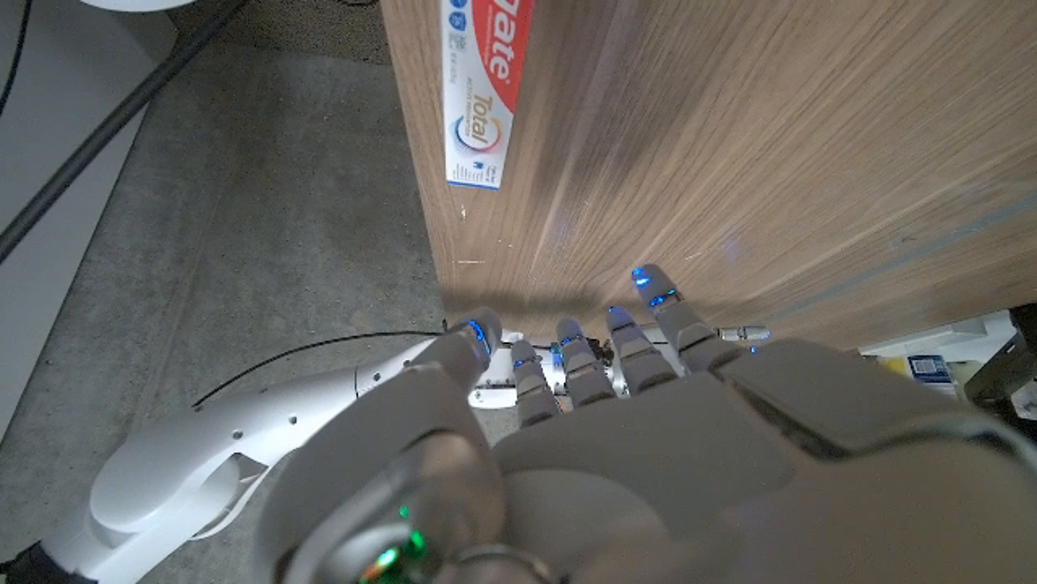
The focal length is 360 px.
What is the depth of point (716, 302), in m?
0.47
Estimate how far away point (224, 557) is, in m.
0.72
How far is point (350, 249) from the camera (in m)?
0.93
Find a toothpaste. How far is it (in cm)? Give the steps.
Location: (482, 91)
Edges: (443, 95), (516, 95)
Size in the image = 516 - 443 = 73 px
Actual size ≈ 3.5 cm
Depth = focal length · actual size / size in the image = 360 · 3.5 / 73 = 17.3 cm
